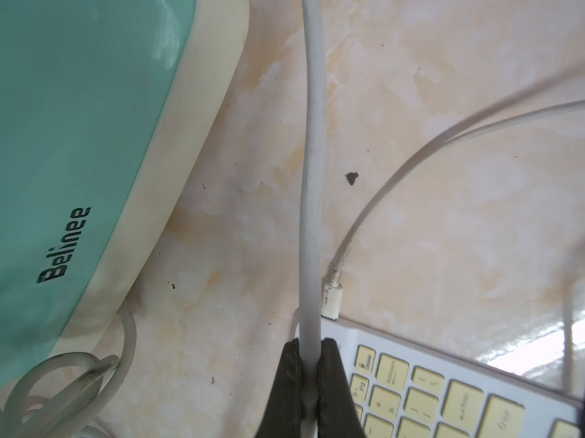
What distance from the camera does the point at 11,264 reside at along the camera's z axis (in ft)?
0.381

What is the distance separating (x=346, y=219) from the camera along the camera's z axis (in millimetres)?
138

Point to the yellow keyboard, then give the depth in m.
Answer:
(452, 397), 0.127 m

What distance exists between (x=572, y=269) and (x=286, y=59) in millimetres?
164

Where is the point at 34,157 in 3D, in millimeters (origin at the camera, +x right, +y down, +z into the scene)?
(-94, -21, 98)

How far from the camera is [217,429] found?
0.611 feet

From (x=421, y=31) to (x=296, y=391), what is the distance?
0.146 metres

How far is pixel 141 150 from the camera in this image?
5.03 inches

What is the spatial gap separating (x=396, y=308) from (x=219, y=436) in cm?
15.2

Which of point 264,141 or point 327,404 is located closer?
point 327,404

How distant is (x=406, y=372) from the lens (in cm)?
13.3

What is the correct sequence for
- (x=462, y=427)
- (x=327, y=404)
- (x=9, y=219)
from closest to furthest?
(x=327, y=404) → (x=9, y=219) → (x=462, y=427)

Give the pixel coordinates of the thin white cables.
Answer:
(535,113)

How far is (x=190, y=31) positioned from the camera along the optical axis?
113 millimetres

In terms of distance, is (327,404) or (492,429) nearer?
(327,404)

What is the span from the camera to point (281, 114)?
142 mm

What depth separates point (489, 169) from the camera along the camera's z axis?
0.113 m

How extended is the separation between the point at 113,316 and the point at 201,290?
0.066 m

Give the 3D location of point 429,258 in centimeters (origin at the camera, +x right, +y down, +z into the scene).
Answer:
(6.9, 1.8, 12.6)
